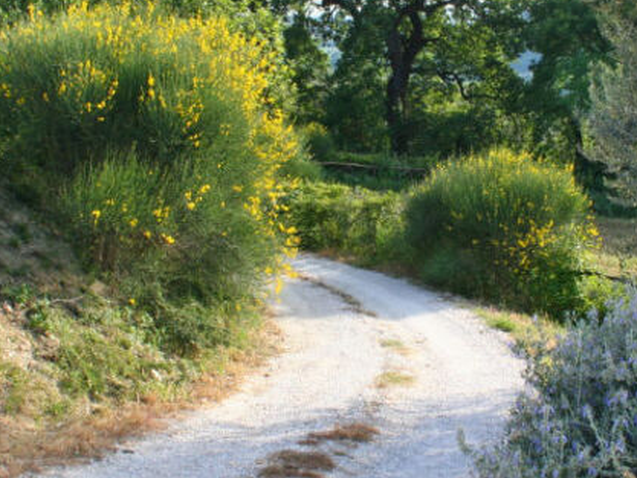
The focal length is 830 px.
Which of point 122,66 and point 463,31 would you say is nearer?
point 122,66

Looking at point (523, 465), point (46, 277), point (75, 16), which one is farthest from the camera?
point (75, 16)

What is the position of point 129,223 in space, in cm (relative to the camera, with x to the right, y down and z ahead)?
(-204, -18, 925)

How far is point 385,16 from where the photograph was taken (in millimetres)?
36961

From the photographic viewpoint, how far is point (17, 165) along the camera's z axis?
10140mm

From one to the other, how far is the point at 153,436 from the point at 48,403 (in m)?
0.94

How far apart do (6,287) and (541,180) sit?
35.1 ft

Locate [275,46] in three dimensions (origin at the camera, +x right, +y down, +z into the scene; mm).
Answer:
(-956, -4382, 18798)

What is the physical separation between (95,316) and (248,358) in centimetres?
198

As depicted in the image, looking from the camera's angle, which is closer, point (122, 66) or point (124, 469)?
point (124, 469)

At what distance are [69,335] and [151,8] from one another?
5497mm

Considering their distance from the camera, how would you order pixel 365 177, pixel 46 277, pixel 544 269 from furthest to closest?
pixel 365 177 > pixel 544 269 > pixel 46 277

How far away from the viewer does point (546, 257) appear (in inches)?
615

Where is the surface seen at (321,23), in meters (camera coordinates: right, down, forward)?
(0.17, -10.38, 39.53)

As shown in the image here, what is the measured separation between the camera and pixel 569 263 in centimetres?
1559

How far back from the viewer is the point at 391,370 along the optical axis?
967 cm

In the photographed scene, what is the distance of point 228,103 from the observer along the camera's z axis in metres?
10.1

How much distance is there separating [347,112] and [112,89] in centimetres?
3073

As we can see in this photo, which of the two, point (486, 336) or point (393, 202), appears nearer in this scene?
point (486, 336)

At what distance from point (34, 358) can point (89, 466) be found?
1854 millimetres

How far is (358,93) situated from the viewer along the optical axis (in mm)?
39981

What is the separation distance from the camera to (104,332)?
8.62 meters

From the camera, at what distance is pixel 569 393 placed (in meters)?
3.70
